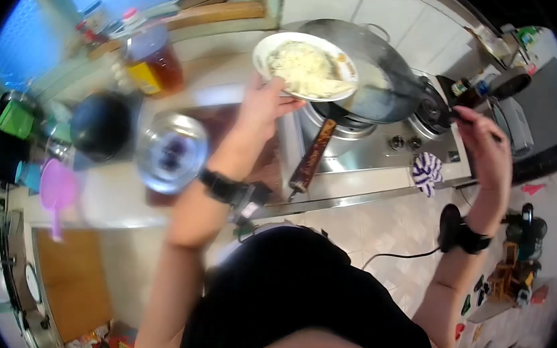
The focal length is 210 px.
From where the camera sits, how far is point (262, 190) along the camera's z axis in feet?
1.69

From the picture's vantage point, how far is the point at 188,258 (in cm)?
23.8

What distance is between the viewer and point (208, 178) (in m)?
0.27

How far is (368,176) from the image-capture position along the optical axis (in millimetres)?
578

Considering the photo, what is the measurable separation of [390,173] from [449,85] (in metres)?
1.00

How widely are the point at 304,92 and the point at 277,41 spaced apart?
148 mm

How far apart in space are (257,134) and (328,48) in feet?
0.90

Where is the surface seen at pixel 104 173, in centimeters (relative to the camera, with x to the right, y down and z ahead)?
(-50.5, -0.8, 43.8)

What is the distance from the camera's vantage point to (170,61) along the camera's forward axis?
1.583ft

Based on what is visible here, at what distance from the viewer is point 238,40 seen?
0.67 m

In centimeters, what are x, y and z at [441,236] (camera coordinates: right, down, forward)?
(27.4, 10.1, 25.2)

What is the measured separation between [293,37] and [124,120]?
587mm

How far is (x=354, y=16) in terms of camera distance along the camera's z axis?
0.50 metres

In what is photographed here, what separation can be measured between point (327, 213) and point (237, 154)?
4.001ft

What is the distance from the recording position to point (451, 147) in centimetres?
66.3

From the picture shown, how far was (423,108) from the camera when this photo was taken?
645 mm

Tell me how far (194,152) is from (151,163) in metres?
0.13

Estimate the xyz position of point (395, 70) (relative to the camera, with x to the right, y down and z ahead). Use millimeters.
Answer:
(372, -335, 520)
